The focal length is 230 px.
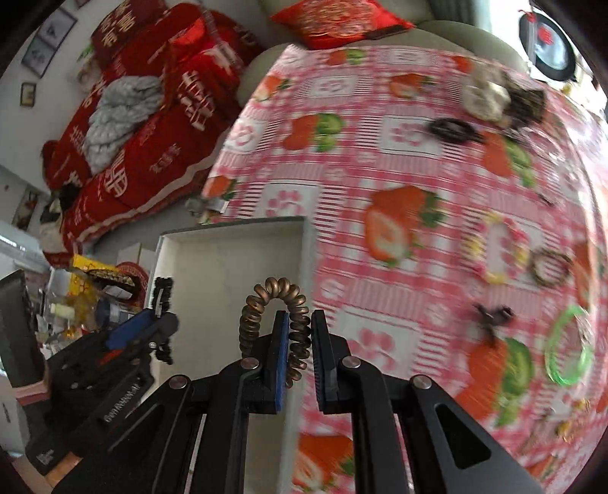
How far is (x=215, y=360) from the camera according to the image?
8.83 inches

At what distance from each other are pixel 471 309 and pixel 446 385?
68 mm

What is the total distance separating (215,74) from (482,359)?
38.61 inches

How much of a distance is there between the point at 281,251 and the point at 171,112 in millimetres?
982

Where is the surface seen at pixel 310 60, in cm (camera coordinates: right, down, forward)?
(2.7, -41.5, 35.8)

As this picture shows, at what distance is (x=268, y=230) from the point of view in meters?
0.230

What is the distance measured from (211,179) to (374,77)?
31.4cm

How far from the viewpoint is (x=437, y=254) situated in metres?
0.182

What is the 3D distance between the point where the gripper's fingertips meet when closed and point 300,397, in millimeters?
84

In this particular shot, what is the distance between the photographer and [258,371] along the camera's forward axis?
7.2 centimetres

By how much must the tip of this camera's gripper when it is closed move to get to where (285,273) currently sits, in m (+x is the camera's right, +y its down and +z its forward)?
(-0.013, -0.023, 0.095)

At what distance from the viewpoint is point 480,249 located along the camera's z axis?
0.166m

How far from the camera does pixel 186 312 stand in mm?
260

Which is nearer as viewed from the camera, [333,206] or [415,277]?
[415,277]

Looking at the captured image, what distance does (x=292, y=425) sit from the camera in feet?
0.501

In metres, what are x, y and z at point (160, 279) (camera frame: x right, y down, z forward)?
(-0.133, 0.019, 0.198)

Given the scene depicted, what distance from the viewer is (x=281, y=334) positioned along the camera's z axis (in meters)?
0.095

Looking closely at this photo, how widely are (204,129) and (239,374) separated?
3.247 feet

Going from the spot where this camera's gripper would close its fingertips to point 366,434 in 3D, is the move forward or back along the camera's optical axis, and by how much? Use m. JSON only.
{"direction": "back", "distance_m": 0.085}

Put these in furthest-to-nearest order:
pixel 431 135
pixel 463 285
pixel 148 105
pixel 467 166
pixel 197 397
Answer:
1. pixel 148 105
2. pixel 431 135
3. pixel 467 166
4. pixel 463 285
5. pixel 197 397

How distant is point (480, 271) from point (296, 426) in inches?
8.25

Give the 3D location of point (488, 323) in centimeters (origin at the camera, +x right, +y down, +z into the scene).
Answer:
(15.9, 5.3, 14.1)

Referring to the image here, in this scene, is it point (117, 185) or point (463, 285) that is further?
point (117, 185)

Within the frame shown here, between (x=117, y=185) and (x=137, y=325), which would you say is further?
(x=117, y=185)

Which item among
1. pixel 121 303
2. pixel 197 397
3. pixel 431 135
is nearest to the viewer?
pixel 197 397

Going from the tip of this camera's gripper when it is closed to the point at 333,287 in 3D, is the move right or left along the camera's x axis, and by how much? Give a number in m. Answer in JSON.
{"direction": "right", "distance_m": 0.031}

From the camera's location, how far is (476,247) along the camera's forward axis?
0.168m
